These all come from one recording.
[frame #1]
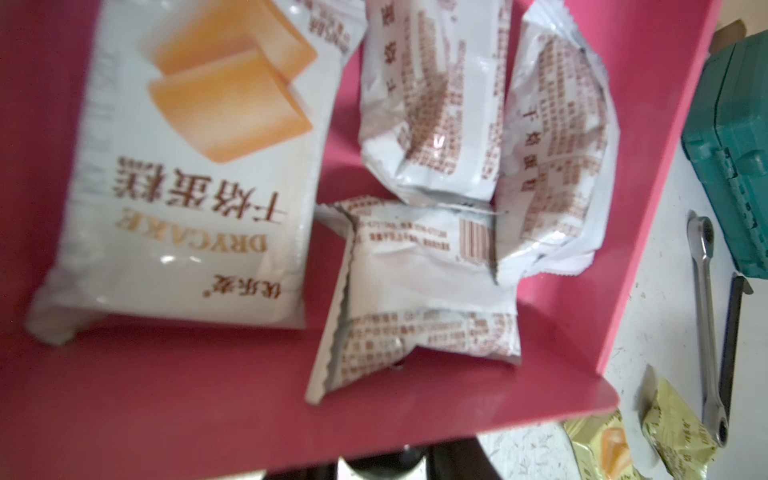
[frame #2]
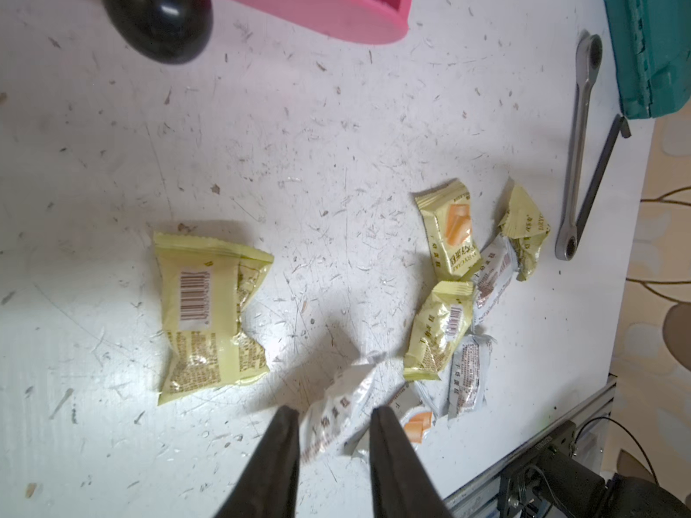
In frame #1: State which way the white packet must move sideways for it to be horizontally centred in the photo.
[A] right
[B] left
[A] right

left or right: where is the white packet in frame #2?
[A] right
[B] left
[A] right

